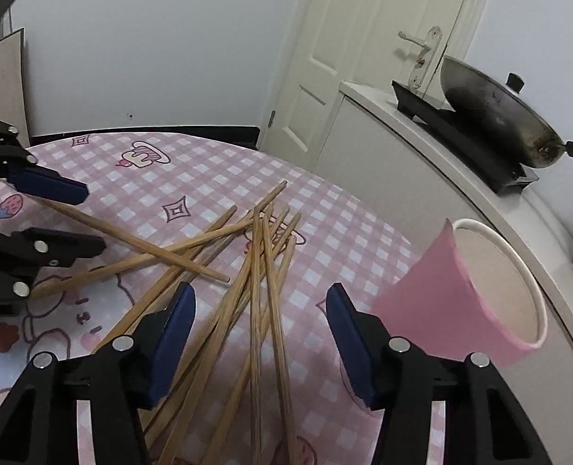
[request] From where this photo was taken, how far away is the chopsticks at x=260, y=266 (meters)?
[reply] Roughly 0.210 meters.
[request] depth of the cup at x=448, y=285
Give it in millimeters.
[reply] Approximately 107 millimeters.
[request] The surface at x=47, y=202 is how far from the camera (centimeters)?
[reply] Approximately 17.6 centimeters.
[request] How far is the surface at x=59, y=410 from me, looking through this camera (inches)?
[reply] It's about 1.8 inches away.
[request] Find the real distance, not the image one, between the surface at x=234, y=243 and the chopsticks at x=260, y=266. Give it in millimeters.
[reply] ~29 millimeters
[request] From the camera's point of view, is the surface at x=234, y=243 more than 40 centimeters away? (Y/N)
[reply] N
